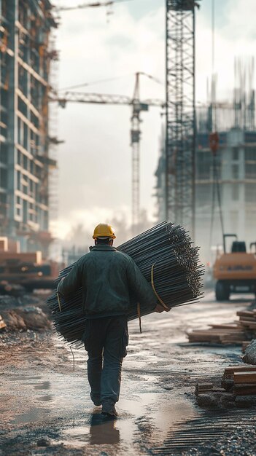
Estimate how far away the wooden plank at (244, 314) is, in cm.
1161.7
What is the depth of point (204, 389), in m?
6.539
